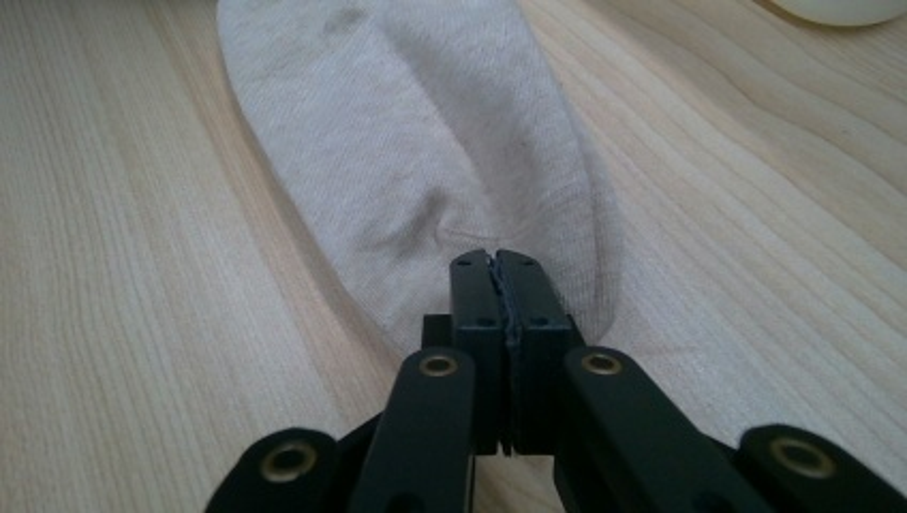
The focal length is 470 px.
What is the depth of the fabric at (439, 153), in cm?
11.5
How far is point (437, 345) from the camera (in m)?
0.08
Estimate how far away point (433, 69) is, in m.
0.12
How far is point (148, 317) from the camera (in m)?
0.12
